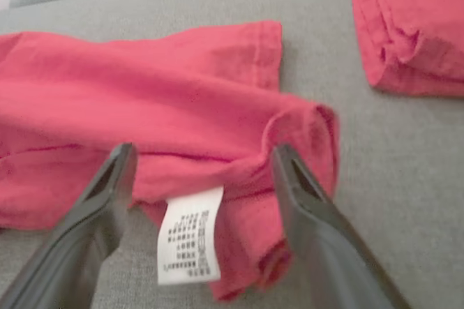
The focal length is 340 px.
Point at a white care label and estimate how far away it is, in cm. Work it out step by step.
Position in the image: (188, 233)
Endpoints: (187, 283), (191, 195)
Apparent span = sqrt((191 - 187)^2 + (283 - 195)^2) = 88 px
Real span ≈ 2.9 cm
Depth = focal length * real span / apparent span = 340 * 2.9 / 88 = 11.2 cm
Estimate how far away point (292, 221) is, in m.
0.084
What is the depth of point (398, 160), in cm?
16.8
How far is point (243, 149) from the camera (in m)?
0.138
